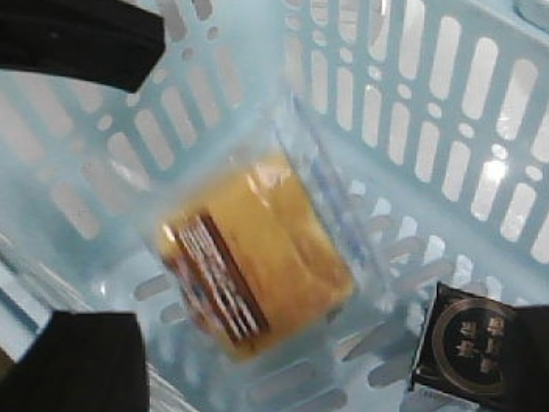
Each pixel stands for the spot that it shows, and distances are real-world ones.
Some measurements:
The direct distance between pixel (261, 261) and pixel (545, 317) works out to 10 inches.
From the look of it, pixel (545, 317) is 4 inches from the camera.
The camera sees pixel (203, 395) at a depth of 16 inches.
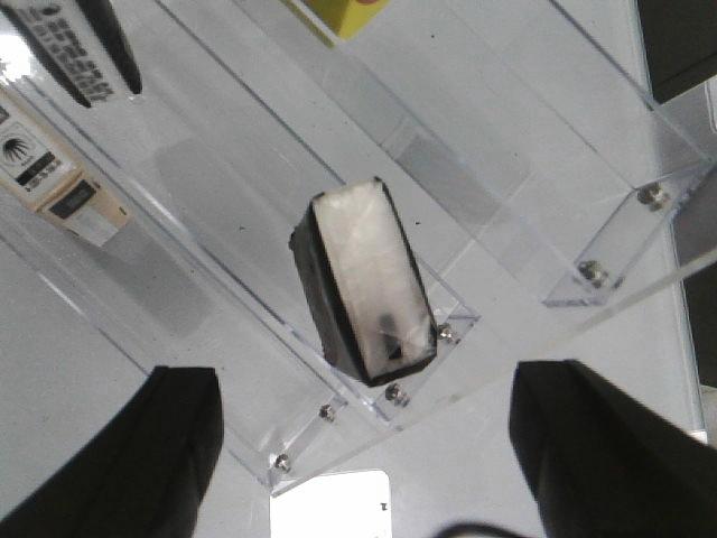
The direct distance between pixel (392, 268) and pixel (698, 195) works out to 3 inches.
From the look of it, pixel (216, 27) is 12 inches from the camera.
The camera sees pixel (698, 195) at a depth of 6 inches.
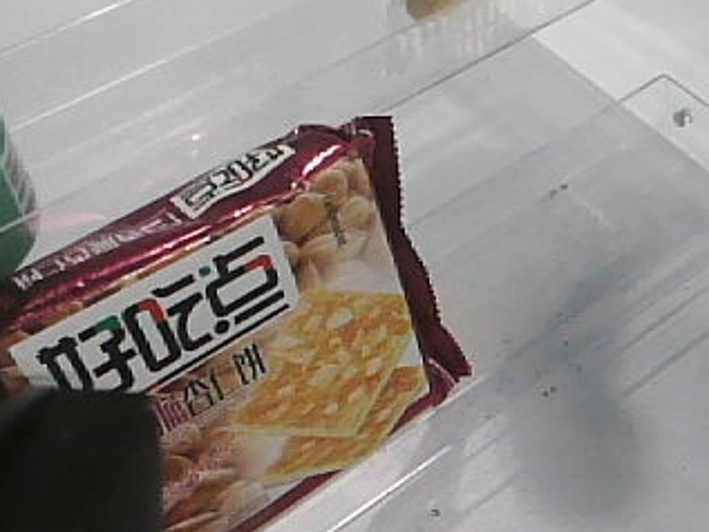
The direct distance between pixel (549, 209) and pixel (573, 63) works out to 4 inches.
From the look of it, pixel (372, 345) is 15 inches from the camera.
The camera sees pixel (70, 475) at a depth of 4 inches.
